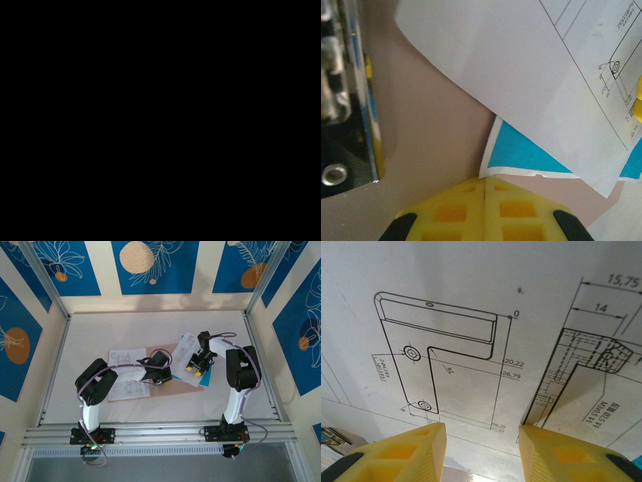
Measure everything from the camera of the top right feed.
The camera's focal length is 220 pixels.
[request] Left or right: where is the cyan sheet at 525,154 relative to the jaws?
[reply] right
[request] Find the gripper displacement, left-right and up-down in the camera view, that aligns it with the printed sheet at 525,56. Use inches. No need to be exact. Digits only. Use signs: + is right and up.
[reply] (+1, +2)
[request] At what distance from the camera does the printed sheet at 525,56 appear? Use inches. No need to be exact. Digits only.
[reply] 3
